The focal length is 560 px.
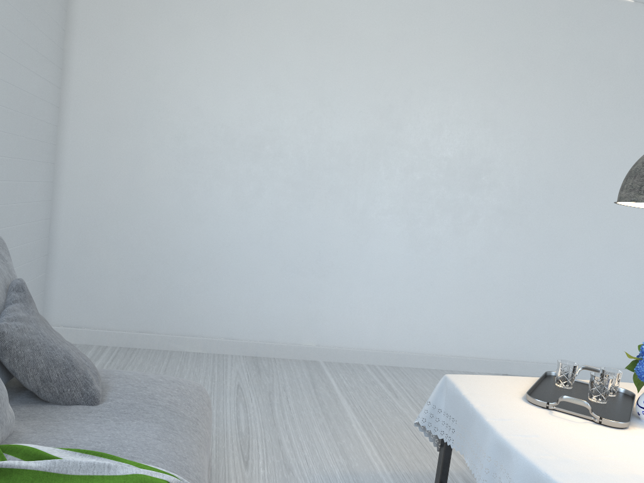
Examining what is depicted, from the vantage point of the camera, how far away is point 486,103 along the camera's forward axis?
505 centimetres

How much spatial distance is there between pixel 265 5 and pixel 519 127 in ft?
8.24

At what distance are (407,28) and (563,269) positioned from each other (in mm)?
2696

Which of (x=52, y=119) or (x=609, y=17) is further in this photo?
(x=609, y=17)

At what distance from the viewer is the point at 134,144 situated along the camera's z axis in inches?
179

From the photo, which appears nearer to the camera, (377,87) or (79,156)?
(79,156)

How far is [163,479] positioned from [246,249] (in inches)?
126

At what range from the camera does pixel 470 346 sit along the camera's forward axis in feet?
17.4

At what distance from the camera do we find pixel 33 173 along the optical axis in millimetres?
3989

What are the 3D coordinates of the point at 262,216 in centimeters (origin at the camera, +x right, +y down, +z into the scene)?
(-51, -31, 481)

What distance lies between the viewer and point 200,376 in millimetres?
4237

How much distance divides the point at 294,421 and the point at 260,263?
164cm

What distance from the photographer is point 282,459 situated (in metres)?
3.08

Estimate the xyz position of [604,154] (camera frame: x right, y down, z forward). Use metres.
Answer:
(2.69, -0.93, 5.32)

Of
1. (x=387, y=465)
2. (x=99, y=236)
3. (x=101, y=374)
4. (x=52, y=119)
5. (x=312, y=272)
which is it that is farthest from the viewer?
(x=312, y=272)

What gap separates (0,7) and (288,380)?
3.12 meters

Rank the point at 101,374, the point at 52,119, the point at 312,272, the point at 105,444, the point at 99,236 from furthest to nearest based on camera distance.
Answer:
the point at 312,272 > the point at 99,236 > the point at 52,119 > the point at 101,374 > the point at 105,444

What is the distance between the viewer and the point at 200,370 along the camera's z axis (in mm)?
4376

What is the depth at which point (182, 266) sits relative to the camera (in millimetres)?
4738

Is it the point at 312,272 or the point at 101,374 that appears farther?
the point at 312,272

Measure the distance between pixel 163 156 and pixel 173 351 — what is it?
1649mm

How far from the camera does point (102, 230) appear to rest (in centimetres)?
459

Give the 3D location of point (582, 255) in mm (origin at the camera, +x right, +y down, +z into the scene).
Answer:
(2519, 39, 5402)
